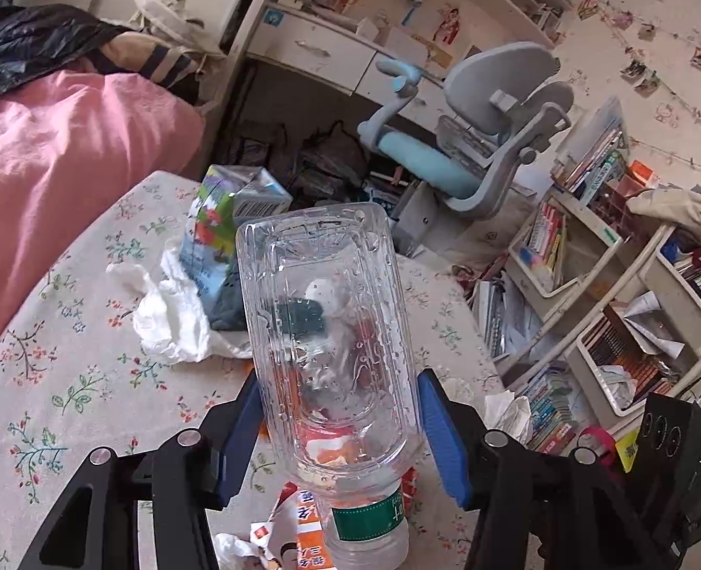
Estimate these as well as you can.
depth to the grey-blue desk chair near column 472, row 138: 28.5 inches.
viewer distance to pixel column 158, row 160: 15.0 inches.
the orange-white snack wrapper near column 300, row 550 camera range: 5.5 inches.
